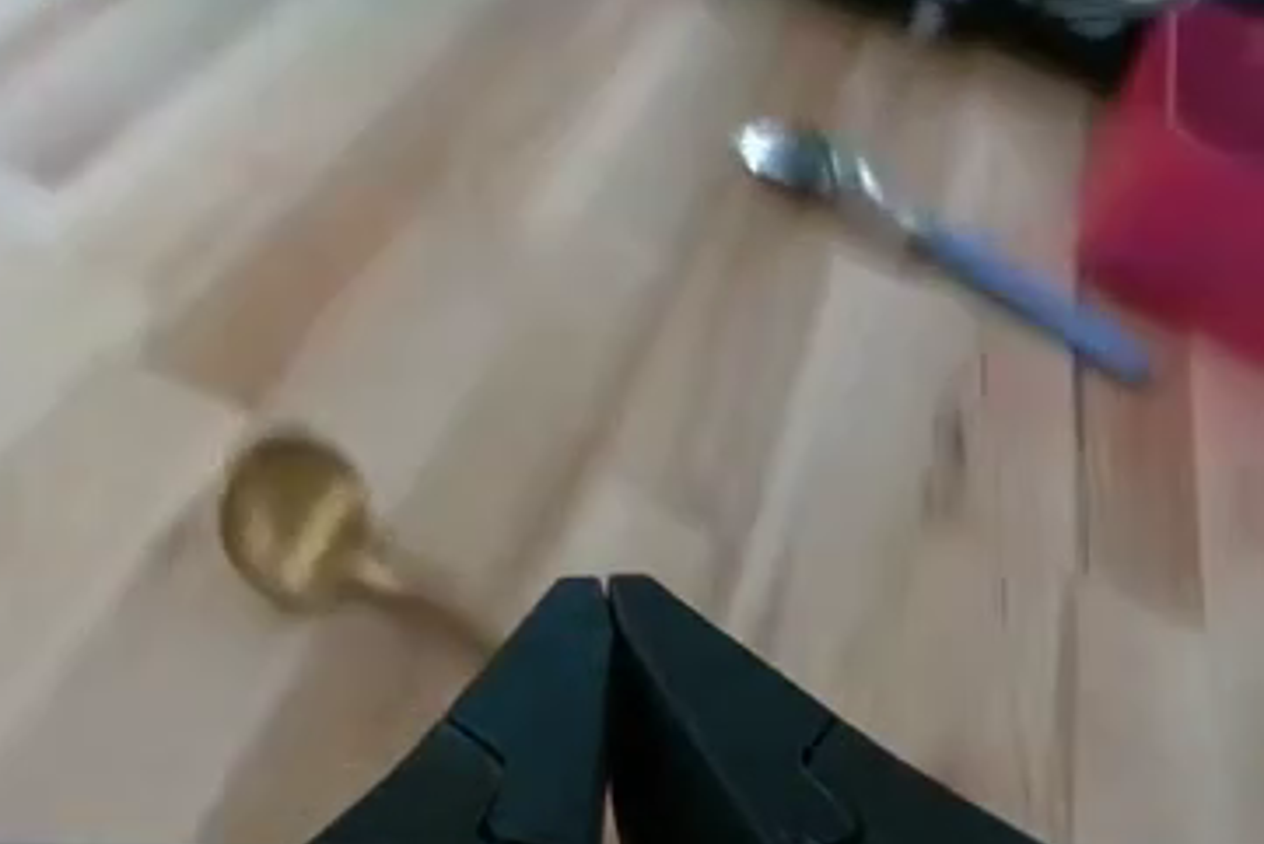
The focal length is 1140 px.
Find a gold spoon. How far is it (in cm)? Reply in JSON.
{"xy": [299, 527], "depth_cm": 26.3}
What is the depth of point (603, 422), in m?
0.323
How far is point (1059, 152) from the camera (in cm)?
48.4
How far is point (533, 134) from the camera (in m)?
0.407
